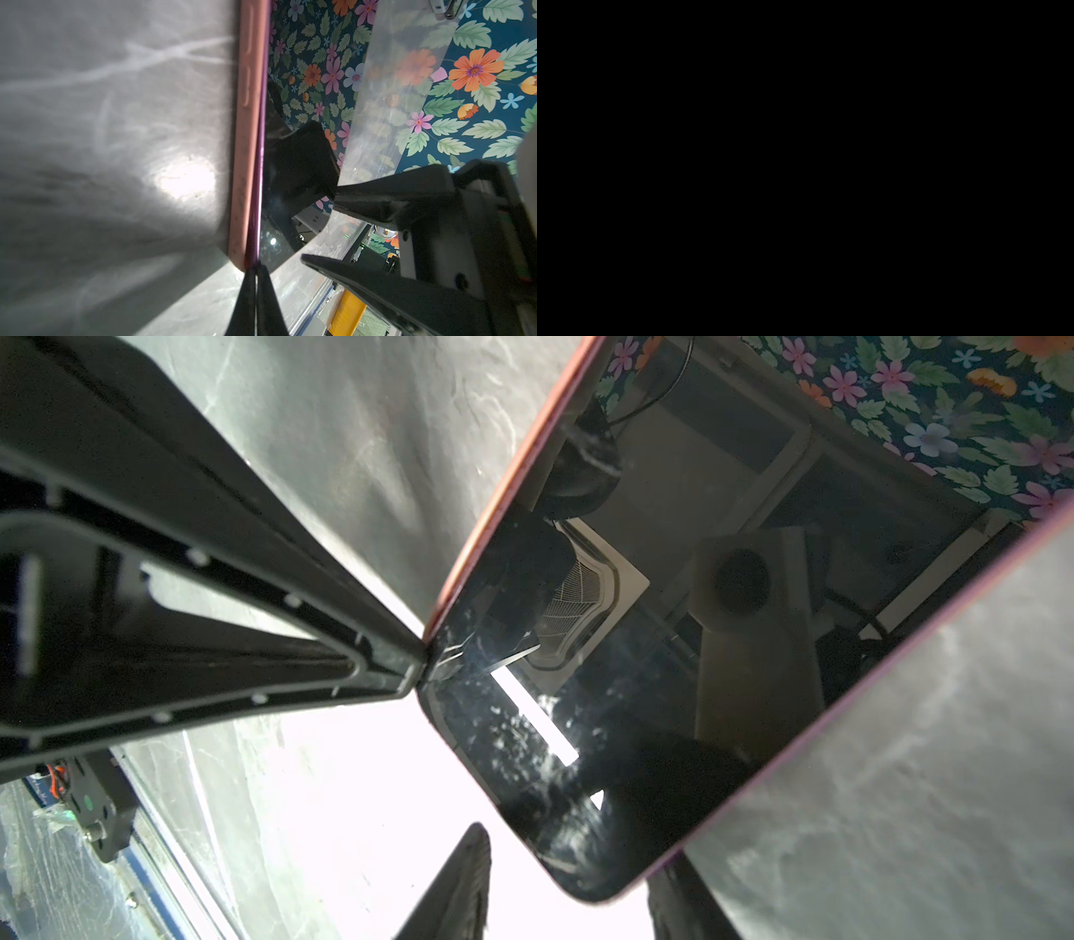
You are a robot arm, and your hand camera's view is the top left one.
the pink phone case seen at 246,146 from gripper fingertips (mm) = 64
